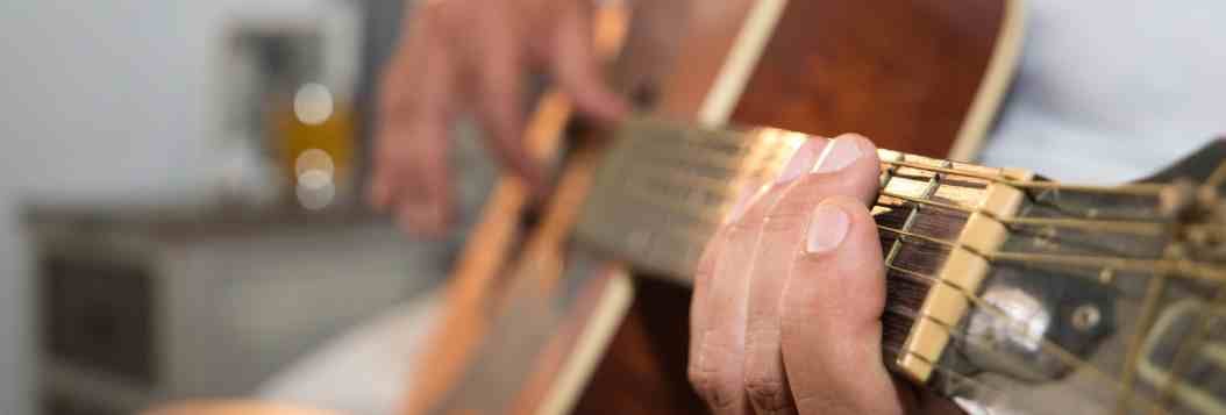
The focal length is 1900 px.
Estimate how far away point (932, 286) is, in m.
0.562
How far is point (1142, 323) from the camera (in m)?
0.502
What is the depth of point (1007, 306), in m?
0.548
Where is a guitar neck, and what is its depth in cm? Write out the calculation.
Location: (724, 163)
Edges: (591, 197), (1028, 178)
Apparent span = √((1028 - 591)² + (197 - 178)²) = 437 px
True span ≈ 18.0 cm
Depth = focal length × true span / apparent span = 1900 × 18.0 / 437 = 78.3 cm
